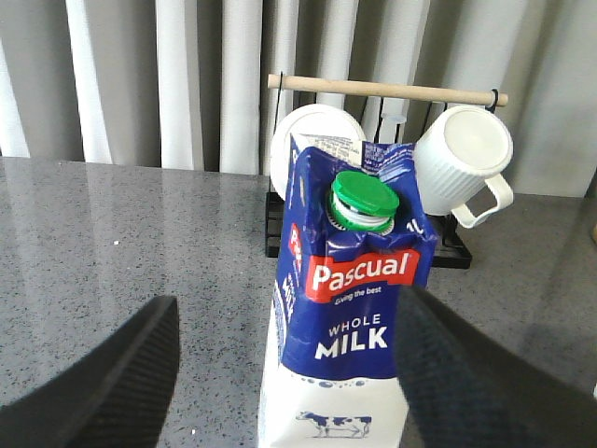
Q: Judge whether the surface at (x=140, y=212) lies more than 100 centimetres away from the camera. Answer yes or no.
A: no
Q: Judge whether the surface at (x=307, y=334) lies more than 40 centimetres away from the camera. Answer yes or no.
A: no
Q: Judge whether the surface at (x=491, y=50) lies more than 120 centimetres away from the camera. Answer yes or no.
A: no
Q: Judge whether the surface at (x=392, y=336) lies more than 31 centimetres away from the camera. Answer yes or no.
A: no
